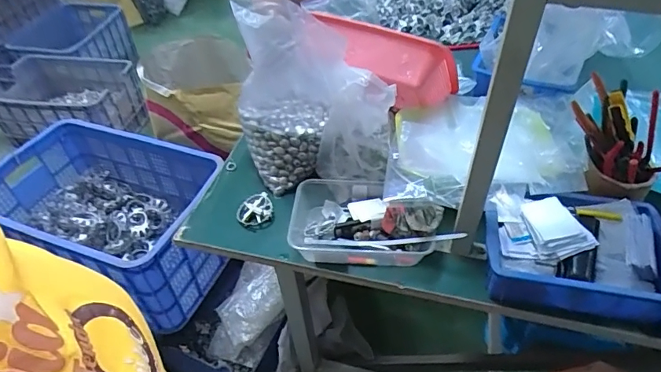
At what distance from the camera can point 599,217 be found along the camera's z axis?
657mm

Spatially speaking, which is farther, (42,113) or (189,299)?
(42,113)

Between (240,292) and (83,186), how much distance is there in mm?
593

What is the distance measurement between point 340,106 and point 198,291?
2.308 feet

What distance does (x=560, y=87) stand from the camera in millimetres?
888

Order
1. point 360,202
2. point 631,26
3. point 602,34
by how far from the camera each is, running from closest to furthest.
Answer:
point 360,202, point 602,34, point 631,26

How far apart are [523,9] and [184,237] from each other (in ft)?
1.956

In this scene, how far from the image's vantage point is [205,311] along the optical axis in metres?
1.357

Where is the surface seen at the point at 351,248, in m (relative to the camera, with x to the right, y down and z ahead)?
(0.033, 0.097, 0.702)

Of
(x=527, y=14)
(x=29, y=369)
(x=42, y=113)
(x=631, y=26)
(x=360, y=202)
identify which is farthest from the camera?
(x=42, y=113)

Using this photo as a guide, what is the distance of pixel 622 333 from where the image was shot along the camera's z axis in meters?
0.600

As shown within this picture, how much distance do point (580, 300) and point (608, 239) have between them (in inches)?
4.22

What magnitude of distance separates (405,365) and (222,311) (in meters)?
0.500

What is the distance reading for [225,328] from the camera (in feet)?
3.983

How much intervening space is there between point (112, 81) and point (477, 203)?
2.386m

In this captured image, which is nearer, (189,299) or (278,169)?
(278,169)

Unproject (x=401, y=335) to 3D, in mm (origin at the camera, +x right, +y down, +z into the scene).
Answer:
(232, 490, 1486)

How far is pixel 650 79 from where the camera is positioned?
1.063 m

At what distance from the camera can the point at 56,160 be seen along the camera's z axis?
138.6 centimetres

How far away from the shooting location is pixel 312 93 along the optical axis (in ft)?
2.760

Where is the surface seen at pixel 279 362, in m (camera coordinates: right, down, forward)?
(-0.129, 0.445, 1.149)

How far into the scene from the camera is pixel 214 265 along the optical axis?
1.209 metres

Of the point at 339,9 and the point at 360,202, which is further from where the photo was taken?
the point at 339,9
